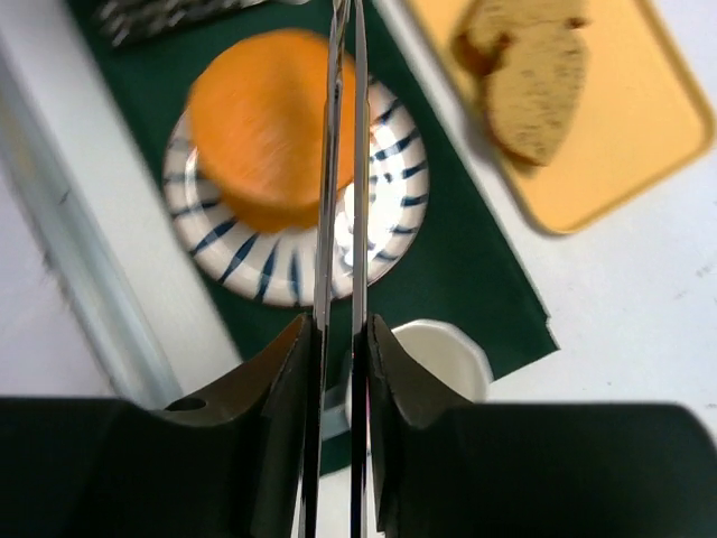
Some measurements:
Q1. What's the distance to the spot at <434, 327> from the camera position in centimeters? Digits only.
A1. 25.0

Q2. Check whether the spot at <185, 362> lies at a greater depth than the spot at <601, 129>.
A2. no

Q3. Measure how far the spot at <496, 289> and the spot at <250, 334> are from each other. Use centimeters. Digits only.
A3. 20.1

